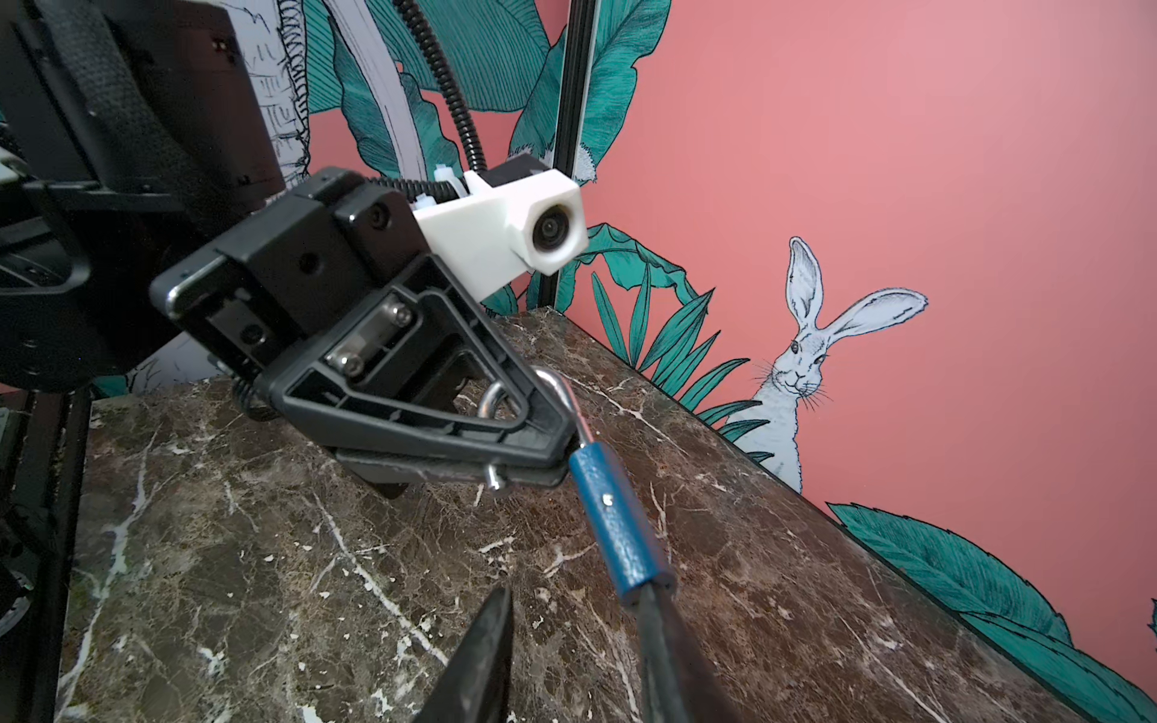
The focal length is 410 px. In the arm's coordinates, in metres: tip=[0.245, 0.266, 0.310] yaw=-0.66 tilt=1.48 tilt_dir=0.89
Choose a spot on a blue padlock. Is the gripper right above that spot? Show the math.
Blue padlock: at (616, 520)
Where the gripper would land: below the image
Offset right in the image ≈ 0.008 m
Offset up in the image ≈ 0.010 m
Image right, in the arm's axes = (cos(yaw), sin(yaw)) = (cos(-0.66), sin(-0.66)) = (0.790, -0.613)
Image up, in the arm's axes = (-sin(yaw), cos(yaw)) = (0.613, 0.790)
Move = offset right × image right + offset up × image up = 0.008 × (0.790, -0.613) + 0.010 × (0.613, 0.790) = (0.012, 0.003) m
Target = tip + move = (0.245, 0.266) + (0.012, 0.003) = (0.257, 0.269) m
Distance to move = √(0.012² + 0.003²) = 0.012 m
Lined up (within 0.02 m)? 0.012 < 0.02, so yes
